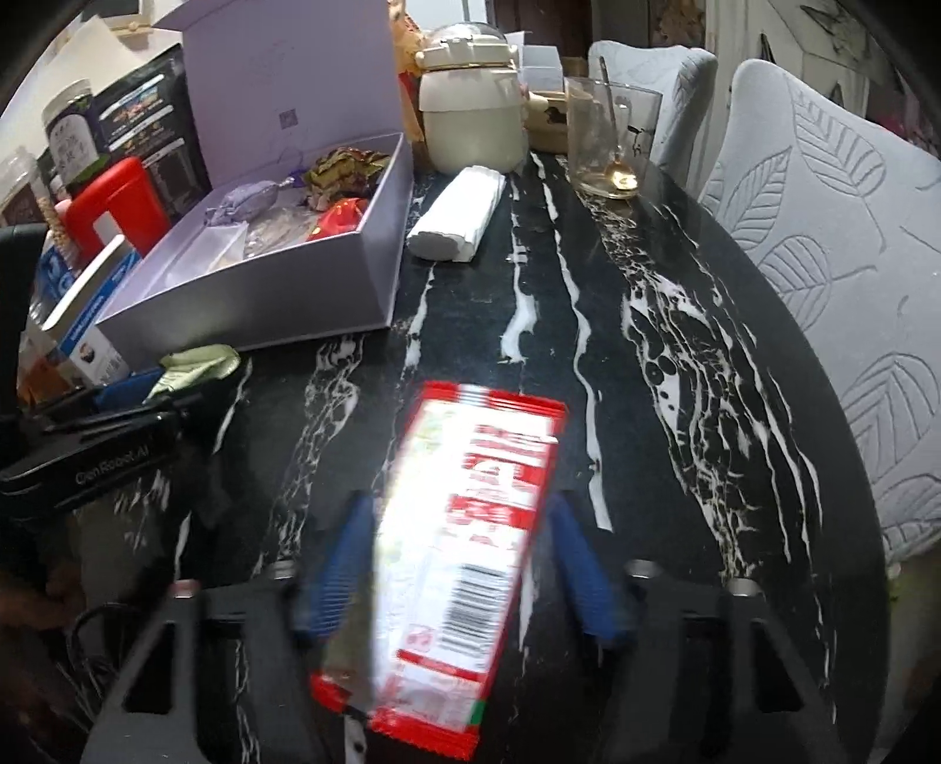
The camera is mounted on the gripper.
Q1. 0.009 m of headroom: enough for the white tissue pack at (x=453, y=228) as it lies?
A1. no

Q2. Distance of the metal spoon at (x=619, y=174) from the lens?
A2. 0.253 m

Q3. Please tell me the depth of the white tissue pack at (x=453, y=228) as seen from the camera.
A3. 0.209 m

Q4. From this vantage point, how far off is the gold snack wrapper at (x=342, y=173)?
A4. 0.233 m

